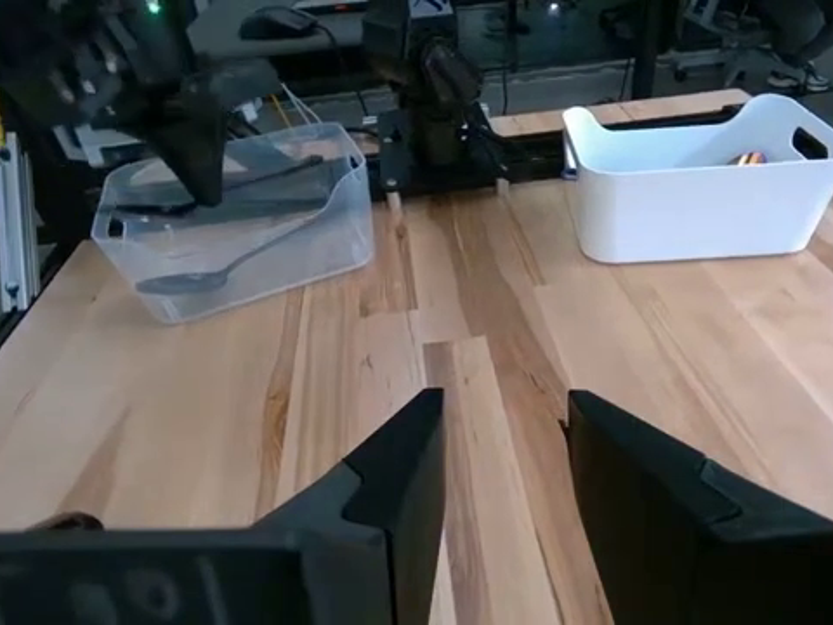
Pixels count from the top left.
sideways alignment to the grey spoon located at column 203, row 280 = left 20.4 centimetres
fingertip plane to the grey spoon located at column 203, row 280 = 30.6 centimetres
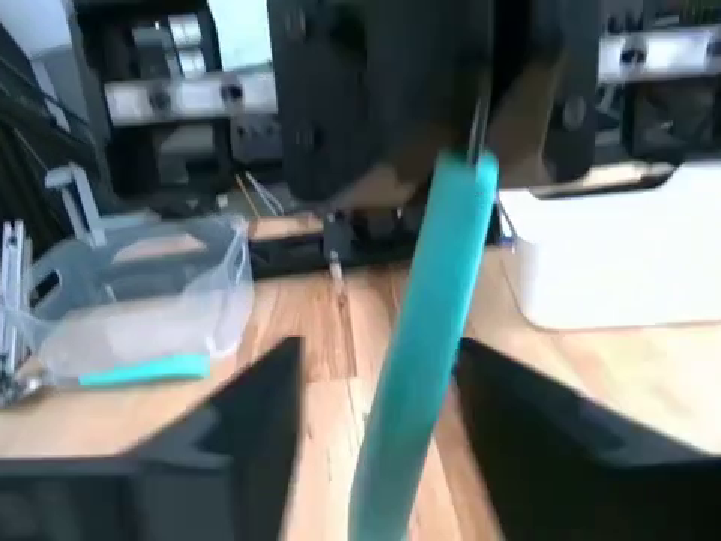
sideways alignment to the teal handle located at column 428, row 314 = right 0.3 centimetres
